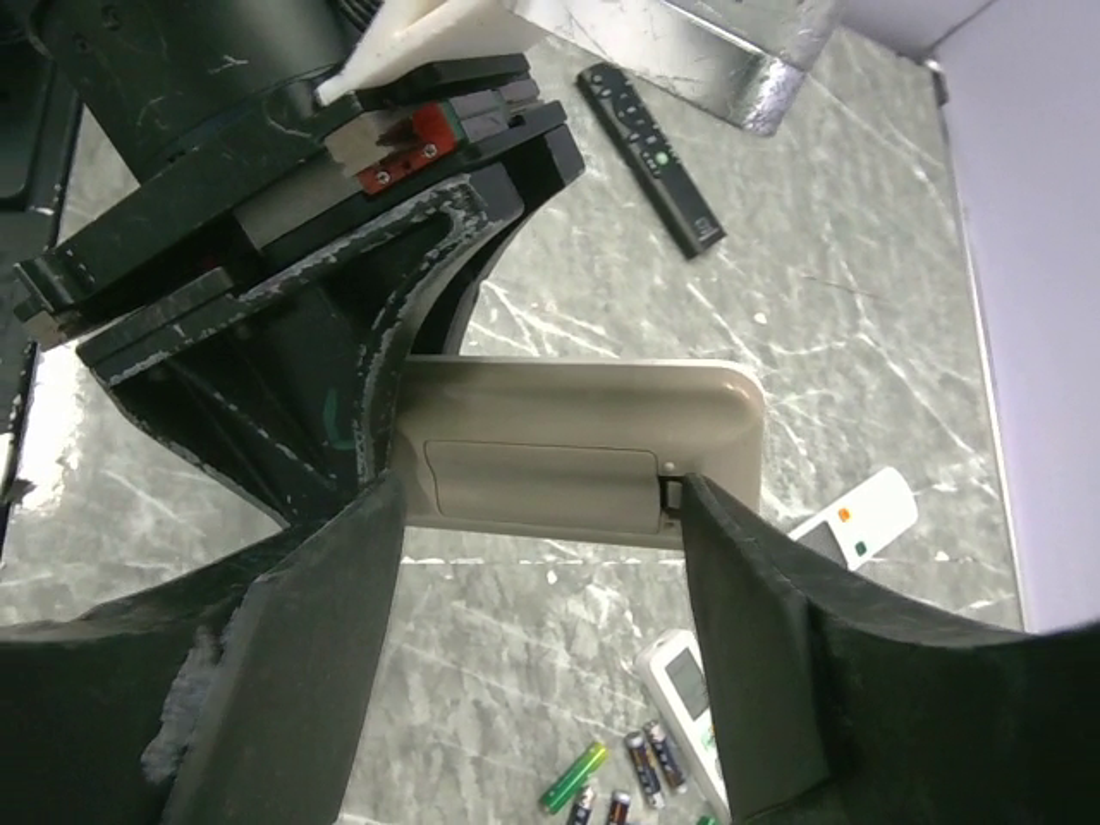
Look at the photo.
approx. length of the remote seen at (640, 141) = 15.2 centimeters.
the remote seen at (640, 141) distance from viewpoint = 47.7 centimeters.
